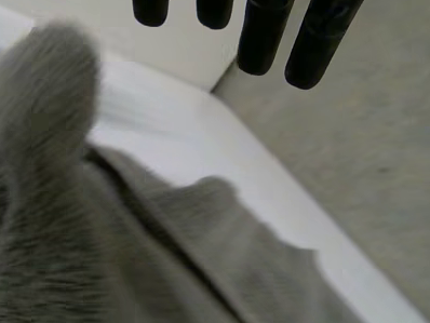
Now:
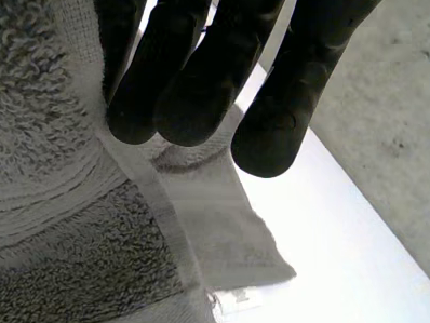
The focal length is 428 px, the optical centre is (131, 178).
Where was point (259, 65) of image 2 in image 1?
out of view
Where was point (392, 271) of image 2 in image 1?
out of view
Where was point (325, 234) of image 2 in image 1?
out of view
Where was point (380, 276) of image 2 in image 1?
out of view
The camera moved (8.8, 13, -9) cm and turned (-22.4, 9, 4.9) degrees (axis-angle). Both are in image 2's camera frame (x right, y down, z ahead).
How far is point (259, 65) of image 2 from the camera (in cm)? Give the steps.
In image 1: out of view, so can't triangulate
Depth ≈ 66.7 cm
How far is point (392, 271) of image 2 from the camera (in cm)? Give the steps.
In image 1: out of view, so can't triangulate
Depth ≈ 51.4 cm
